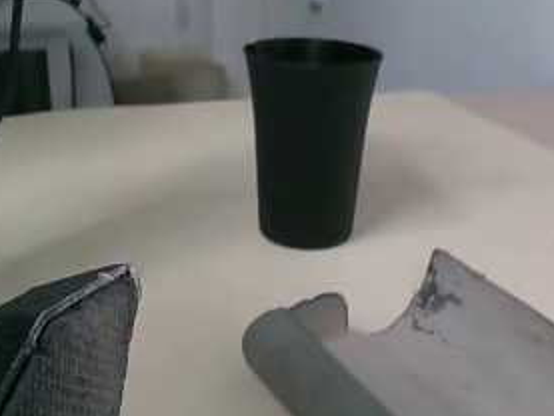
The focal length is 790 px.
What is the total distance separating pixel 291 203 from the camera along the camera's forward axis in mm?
472

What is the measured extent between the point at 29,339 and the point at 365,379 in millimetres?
291

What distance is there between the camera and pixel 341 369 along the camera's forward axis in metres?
0.314

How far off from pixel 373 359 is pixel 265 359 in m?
0.057

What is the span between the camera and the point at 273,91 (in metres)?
0.432

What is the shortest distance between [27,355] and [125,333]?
0.085 feet

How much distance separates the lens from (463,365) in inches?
14.31

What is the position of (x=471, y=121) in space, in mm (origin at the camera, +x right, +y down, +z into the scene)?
(192, -85, 771)

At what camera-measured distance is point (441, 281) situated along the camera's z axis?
0.394 metres

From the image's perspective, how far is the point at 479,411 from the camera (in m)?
0.329

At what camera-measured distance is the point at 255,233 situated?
0.504 m

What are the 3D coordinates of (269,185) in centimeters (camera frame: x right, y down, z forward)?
(-0.3, -1.3, 47.3)

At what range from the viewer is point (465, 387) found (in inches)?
13.72

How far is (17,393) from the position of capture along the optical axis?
67 mm

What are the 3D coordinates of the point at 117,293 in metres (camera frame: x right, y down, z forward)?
(-0.018, 0.010, 0.094)
